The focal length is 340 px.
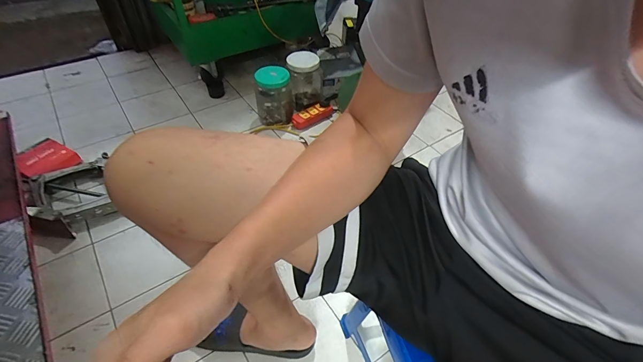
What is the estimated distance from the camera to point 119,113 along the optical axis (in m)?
1.14

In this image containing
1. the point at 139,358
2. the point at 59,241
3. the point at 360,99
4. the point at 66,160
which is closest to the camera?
the point at 139,358

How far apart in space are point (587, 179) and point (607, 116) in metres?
0.04

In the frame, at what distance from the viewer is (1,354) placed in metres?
0.48

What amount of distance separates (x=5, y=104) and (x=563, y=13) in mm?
1459

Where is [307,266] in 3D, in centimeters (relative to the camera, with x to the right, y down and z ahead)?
(-1.8, 11.1, 43.6)

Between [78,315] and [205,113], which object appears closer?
[78,315]

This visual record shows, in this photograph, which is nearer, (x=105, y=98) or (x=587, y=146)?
(x=587, y=146)

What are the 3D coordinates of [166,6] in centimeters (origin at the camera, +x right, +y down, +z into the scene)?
(-53.4, -60.0, 115.4)

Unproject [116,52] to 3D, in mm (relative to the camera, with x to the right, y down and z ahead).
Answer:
(-836, -522, 1369)

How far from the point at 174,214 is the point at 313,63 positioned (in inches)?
34.74

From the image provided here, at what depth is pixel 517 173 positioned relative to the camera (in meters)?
0.22

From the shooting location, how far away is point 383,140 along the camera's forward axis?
0.36 m

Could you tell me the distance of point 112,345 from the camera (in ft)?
0.69

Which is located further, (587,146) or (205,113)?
(205,113)

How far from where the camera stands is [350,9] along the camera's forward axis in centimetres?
148.5

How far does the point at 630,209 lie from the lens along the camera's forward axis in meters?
0.17

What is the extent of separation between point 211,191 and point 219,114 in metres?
0.92

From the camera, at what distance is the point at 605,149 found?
7.16 inches

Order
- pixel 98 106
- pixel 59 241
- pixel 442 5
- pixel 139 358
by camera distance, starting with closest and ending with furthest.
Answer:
pixel 139 358
pixel 442 5
pixel 59 241
pixel 98 106

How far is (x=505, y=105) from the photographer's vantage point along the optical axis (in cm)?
21.0

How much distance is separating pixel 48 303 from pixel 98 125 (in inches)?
24.37

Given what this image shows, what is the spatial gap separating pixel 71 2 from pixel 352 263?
2035mm
